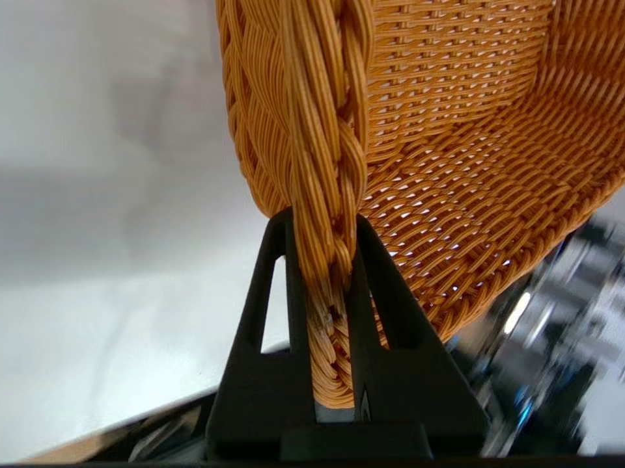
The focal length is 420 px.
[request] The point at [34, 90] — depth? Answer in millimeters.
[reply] Approx. 152 millimeters.
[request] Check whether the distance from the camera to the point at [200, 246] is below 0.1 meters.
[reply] No.
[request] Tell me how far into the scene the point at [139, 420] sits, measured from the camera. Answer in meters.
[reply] Approx. 0.283 meters.
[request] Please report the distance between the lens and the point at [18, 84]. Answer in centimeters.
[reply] Approx. 14.7 centimeters.
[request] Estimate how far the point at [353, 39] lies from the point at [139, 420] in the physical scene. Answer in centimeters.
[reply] Approx. 29.1 centimeters.
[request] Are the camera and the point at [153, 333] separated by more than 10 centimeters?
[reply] Yes.
